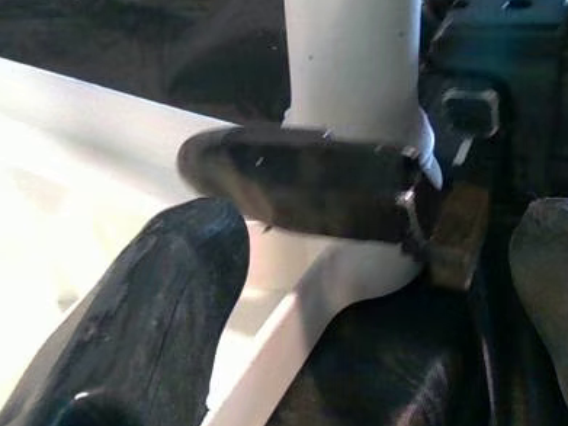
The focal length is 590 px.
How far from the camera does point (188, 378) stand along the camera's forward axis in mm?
73

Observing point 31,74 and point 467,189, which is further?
point 31,74

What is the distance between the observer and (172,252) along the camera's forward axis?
7.6cm

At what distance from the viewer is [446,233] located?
0.12 metres

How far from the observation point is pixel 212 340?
84 mm

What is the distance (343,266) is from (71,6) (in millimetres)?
266

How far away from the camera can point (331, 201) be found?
0.13m

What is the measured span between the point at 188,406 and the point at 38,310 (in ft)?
0.49

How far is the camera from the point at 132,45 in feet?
0.99

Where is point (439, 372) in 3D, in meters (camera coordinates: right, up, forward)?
(0.044, -0.045, 0.164)

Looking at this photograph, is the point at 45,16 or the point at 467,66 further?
the point at 45,16

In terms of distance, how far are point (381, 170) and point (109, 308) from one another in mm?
67

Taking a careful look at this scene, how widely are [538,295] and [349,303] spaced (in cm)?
9.3

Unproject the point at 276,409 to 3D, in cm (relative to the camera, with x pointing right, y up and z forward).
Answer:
(-0.2, -5.3, 16.1)

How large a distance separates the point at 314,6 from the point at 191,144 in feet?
0.15

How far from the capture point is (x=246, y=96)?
0.26 metres

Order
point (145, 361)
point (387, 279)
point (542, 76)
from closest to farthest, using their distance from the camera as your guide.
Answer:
point (145, 361), point (542, 76), point (387, 279)

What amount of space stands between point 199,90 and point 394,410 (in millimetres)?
164

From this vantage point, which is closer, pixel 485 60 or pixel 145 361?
pixel 145 361

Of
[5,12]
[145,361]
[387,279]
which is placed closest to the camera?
[145,361]

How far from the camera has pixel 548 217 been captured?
3.48 inches

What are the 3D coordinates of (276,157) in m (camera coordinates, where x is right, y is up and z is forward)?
(-0.001, 0.012, 0.131)

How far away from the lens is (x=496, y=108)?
0.377 ft
